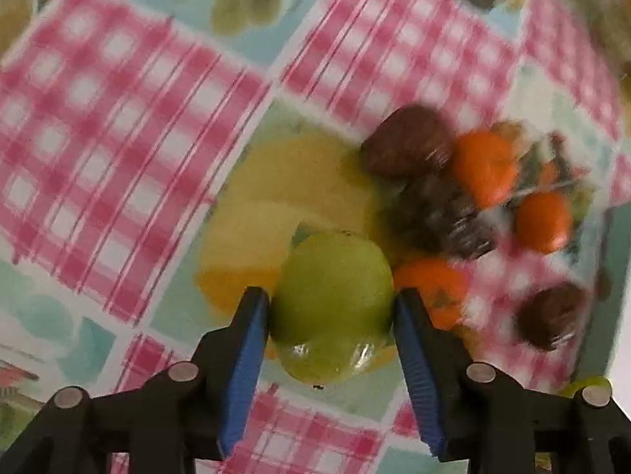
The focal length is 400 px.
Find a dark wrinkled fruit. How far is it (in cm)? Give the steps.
Pixel: (410, 145)
Opposite edges: (395, 110), (414, 177)
Span in the image = sqrt((414 - 395)^2 + (177 - 110)^2) = 70 px
Real span ≈ 3.1 cm
Distance from the camera = focal length * real span / span in the image = 400 * 3.1 / 70 = 17.7 cm
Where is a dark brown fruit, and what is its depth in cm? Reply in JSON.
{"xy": [550, 317], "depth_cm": 17.8}
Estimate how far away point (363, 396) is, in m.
0.164
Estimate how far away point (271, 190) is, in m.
0.170
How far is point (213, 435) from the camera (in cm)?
6.3
